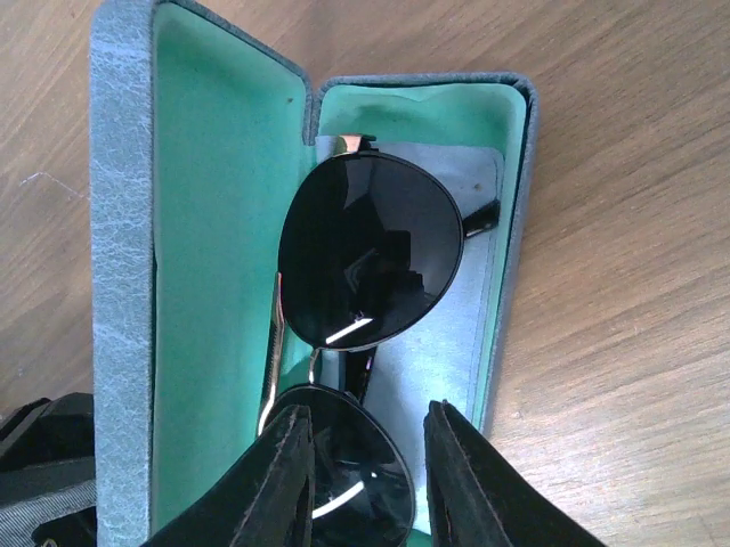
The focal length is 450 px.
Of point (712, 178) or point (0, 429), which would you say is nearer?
point (712, 178)

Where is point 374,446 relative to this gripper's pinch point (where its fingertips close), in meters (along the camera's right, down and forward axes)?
(0.002, 0.021, 0.045)

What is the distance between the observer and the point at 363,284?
0.133 m

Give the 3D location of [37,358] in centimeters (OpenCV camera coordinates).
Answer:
(-18.5, 4.7, 24.8)

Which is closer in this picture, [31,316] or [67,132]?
[67,132]

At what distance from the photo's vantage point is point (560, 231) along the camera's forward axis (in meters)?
0.132

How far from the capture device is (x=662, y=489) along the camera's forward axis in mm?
131

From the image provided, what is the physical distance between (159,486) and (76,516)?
7.4 cm

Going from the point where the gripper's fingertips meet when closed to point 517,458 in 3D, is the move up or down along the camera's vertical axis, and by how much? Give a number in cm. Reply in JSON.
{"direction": "down", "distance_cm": 2.8}

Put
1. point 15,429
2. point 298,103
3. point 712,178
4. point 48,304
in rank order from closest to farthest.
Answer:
point 712,178
point 298,103
point 15,429
point 48,304

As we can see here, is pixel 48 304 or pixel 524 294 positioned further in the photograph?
pixel 48 304

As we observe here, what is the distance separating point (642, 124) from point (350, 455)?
12.9 centimetres

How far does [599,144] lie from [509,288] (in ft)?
0.157

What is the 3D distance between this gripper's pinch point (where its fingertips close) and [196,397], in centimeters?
5.3

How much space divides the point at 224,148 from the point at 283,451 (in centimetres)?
8.1

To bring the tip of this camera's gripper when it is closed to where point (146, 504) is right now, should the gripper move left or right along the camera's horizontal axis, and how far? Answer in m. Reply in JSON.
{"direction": "left", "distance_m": 0.049}

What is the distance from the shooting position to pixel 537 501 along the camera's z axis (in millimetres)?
56

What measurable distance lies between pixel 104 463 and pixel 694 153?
0.534 ft

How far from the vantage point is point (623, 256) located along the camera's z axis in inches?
4.96

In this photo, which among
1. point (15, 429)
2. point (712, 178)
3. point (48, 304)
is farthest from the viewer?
point (48, 304)

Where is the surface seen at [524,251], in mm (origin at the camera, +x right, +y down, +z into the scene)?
(48, -7, 137)

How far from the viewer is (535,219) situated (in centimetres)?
13.4

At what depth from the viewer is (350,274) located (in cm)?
13.4

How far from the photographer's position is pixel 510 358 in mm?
143

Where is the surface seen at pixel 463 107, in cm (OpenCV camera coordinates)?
(2.8, -4.8, 12.7)

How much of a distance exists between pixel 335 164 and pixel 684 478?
5.36 inches

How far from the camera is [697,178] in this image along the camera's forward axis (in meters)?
0.117
